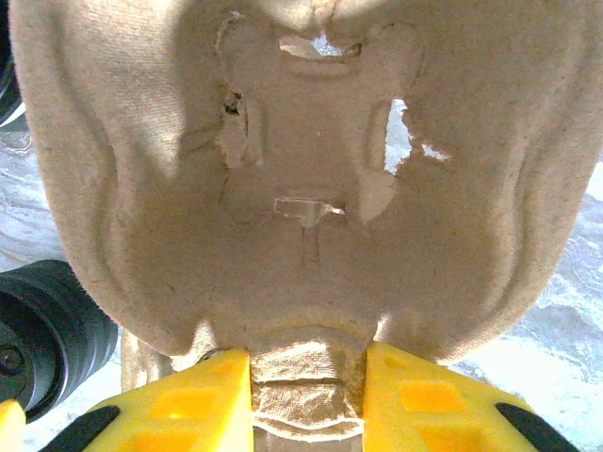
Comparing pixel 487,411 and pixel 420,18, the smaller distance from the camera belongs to pixel 487,411.
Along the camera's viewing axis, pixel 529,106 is 7.1 cm out.
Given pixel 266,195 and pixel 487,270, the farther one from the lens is pixel 266,195.
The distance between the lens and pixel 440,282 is 9.0 cm.
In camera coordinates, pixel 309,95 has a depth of 9.9 cm.
